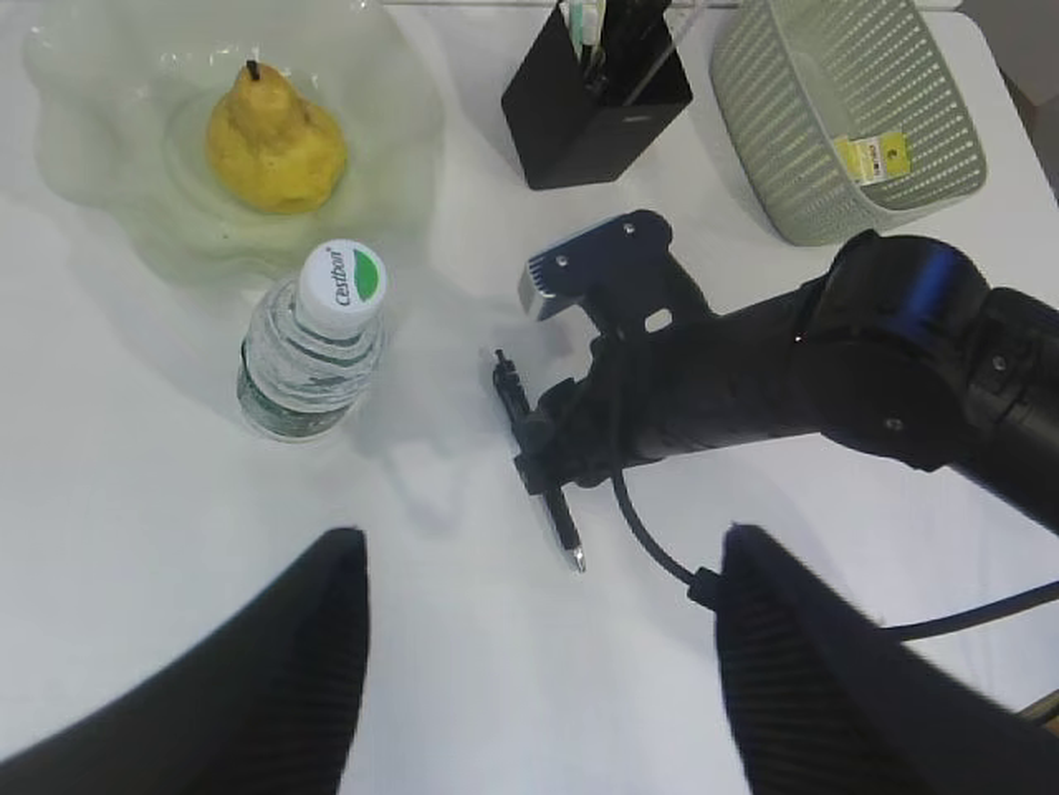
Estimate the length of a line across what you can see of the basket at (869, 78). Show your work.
Physical size: about 17.3 cm
Edges: (737, 147), (944, 64)
Size in the image = sqrt((944 - 737)^2 + (147 - 64)^2) = 223 px
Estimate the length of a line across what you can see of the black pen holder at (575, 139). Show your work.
Physical size: about 10.0 cm
Edges: (518, 69), (648, 145)
Size in the image = sqrt((648 - 518)^2 + (145 - 69)^2) = 151 px
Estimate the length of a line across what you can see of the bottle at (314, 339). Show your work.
Physical size: about 5.8 cm
Edges: (251, 319), (378, 361)
Size in the image = sqrt((378 - 251)^2 + (361 - 319)^2) = 134 px
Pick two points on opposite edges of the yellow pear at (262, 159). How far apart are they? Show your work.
Physical size: about 6.6 cm
Edges: (235, 194), (309, 102)
Size in the image = sqrt((309 - 235)^2 + (194 - 102)^2) = 118 px
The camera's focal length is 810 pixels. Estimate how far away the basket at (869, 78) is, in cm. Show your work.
Depth = focal length * physical size / size in the image = 810 * 17.3 / 223 = 62.8 cm
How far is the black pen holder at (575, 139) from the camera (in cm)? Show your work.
Depth = focal length * physical size / size in the image = 810 * 10.0 / 151 = 53.6 cm
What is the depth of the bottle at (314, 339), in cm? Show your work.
Depth = focal length * physical size / size in the image = 810 * 5.8 / 134 = 35.1 cm
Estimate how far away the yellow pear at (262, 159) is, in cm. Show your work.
Depth = focal length * physical size / size in the image = 810 * 6.6 / 118 = 45.3 cm
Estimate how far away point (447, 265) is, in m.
0.529
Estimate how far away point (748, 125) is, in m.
0.631
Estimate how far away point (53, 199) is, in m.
0.447
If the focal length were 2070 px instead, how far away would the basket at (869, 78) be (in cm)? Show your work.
Depth = focal length * physical size / size in the image = 2070 * 17.3 / 223 = 160.6 cm
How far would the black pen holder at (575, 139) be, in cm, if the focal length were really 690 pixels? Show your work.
Depth = focal length * physical size / size in the image = 690 * 10.0 / 151 = 45.7 cm
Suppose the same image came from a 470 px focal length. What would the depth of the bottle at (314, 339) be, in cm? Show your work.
Depth = focal length * physical size / size in the image = 470 * 5.8 / 134 = 20.3 cm
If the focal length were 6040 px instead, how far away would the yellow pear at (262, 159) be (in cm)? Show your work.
Depth = focal length * physical size / size in the image = 6040 * 6.6 / 118 = 337.8 cm
